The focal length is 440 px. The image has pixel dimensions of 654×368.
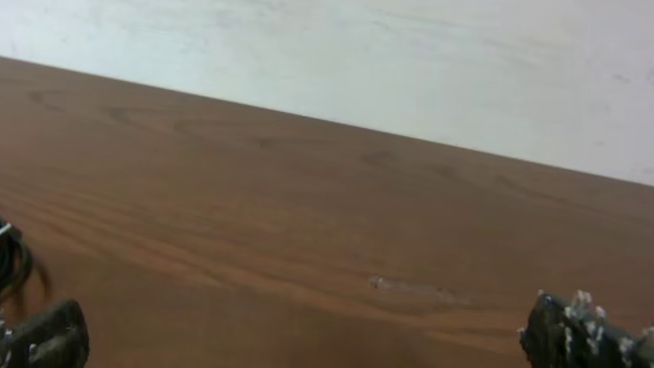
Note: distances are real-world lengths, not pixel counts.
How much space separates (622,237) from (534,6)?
0.272m

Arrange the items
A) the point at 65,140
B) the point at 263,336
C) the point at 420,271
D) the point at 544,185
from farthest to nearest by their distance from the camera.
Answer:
the point at 544,185, the point at 65,140, the point at 420,271, the point at 263,336

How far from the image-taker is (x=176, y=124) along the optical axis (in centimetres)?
53.0

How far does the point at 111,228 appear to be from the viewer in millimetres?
356

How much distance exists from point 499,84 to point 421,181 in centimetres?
17.1

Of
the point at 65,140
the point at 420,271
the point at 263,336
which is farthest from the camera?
the point at 65,140

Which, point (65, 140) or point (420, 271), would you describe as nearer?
point (420, 271)

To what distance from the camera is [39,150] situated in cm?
43.6

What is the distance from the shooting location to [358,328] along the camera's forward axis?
31.3 cm

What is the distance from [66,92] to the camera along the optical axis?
1.836 ft

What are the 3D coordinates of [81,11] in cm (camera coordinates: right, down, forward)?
(-34.0, -23.9, 58.1)

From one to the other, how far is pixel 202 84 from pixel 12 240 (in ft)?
1.167

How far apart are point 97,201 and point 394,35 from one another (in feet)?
1.281

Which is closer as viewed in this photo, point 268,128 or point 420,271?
point 420,271

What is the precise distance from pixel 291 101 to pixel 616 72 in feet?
1.311

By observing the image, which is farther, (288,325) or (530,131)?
(530,131)

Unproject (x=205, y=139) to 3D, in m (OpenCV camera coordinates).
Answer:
(-0.145, -0.053, 0.511)

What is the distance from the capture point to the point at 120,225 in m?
0.362

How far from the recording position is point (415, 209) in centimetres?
45.5

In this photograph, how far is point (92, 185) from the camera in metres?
0.402

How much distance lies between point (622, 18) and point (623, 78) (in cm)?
7.2

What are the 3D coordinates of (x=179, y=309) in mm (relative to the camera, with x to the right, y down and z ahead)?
(-103, 88, 299)

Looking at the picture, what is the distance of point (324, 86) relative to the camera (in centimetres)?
59.0
